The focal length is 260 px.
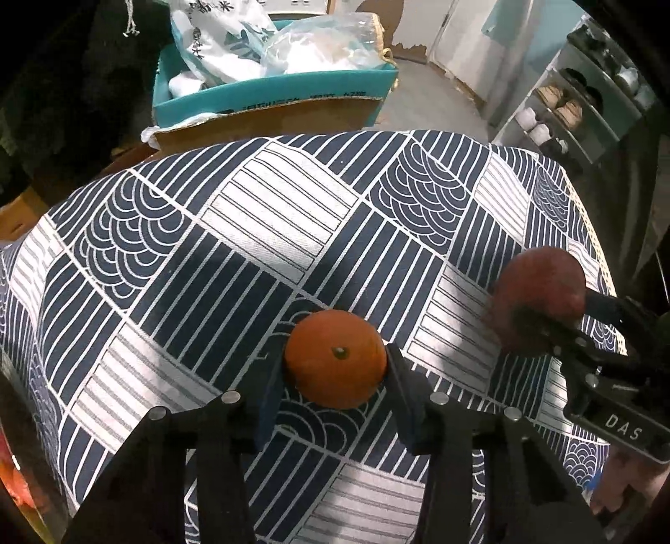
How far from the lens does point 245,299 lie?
13.5cm

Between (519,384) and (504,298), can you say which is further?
(519,384)

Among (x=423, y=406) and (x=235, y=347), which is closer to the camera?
(x=423, y=406)

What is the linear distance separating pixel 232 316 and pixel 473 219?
0.627ft

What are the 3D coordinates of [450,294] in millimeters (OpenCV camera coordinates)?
(80, 9, 164)

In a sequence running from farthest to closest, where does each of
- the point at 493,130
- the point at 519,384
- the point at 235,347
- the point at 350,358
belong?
the point at 493,130
the point at 519,384
the point at 235,347
the point at 350,358

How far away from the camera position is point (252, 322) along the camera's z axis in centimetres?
13.3

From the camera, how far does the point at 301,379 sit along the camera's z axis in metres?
0.099

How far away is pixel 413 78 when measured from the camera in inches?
39.43

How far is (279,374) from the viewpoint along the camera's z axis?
0.306ft

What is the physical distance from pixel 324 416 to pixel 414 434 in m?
0.074

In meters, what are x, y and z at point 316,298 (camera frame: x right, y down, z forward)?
(-0.010, 0.009, 0.145)

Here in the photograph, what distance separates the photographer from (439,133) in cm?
18.6

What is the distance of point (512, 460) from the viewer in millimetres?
43

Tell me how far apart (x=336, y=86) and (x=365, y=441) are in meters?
0.387

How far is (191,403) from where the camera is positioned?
4.29 inches

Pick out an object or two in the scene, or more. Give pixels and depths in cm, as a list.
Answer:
- navy-and-white patterned cloth (260,218): 14.4 cm

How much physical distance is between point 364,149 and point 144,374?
0.643ft
